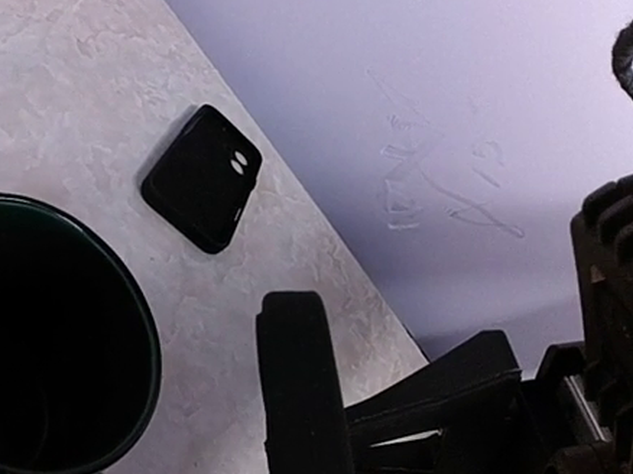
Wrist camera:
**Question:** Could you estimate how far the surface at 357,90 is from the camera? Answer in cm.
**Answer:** 55.6 centimeters

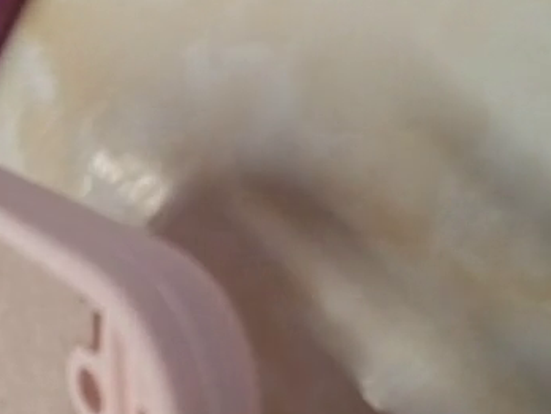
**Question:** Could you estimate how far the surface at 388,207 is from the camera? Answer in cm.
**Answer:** 12.7 centimeters

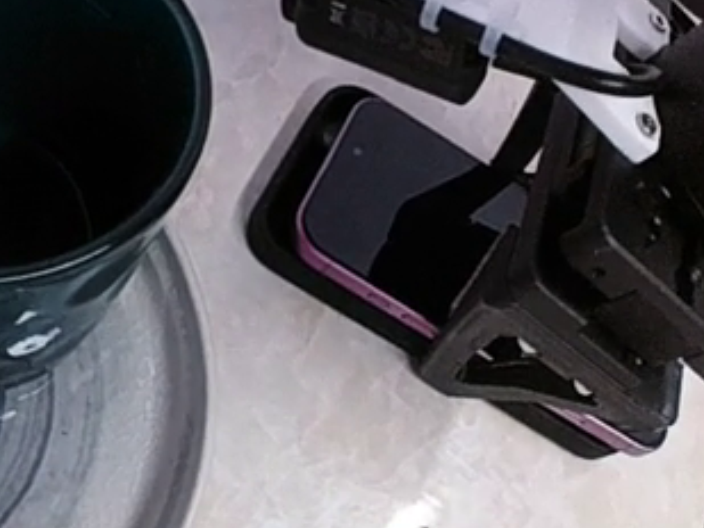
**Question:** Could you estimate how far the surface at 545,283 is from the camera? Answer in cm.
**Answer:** 17.2 centimeters

